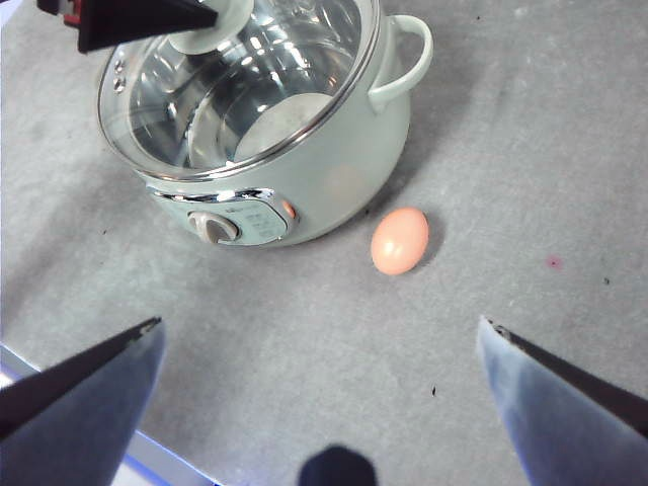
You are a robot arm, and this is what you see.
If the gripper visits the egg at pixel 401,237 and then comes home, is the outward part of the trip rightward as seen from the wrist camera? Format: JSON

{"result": "yes"}

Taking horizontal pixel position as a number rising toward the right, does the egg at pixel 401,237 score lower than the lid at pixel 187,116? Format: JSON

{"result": "no"}

